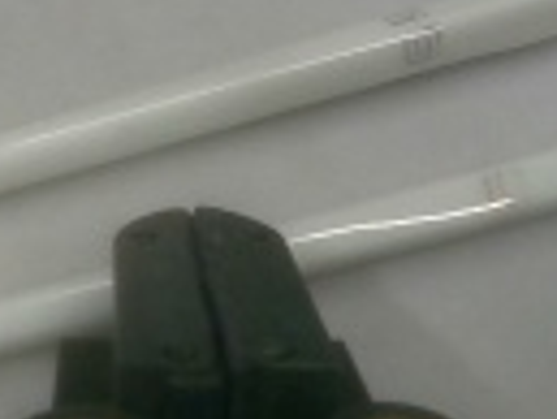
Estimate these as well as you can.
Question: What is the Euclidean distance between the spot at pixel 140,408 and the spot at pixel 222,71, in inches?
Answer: about 2.4 inches

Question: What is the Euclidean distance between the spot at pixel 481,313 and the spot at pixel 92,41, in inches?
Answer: about 2.3 inches

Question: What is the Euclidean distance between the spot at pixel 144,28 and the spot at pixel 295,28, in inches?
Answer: about 0.8 inches

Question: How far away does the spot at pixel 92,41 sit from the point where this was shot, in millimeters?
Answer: about 122 millimeters

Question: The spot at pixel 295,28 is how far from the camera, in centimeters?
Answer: about 12.8 centimeters

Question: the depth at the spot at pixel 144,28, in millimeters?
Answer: about 124 millimeters

